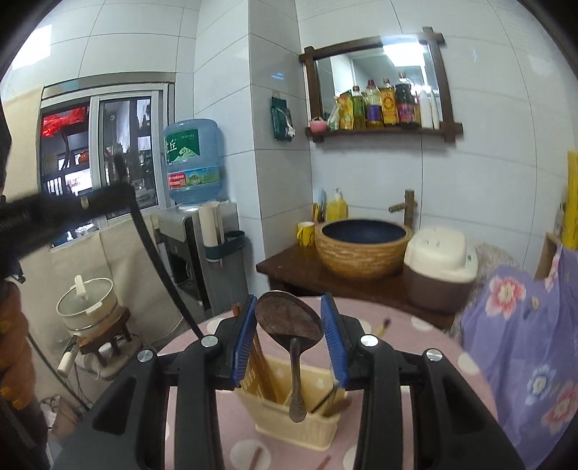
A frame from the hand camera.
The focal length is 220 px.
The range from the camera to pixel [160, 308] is 1075 millimetres.
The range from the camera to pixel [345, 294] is 694 millimetres.
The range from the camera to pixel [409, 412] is 268 millimetres.
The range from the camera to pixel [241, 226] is 1040 millimetres.
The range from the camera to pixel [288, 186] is 1042 millimetres.
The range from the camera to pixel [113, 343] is 506 millimetres.
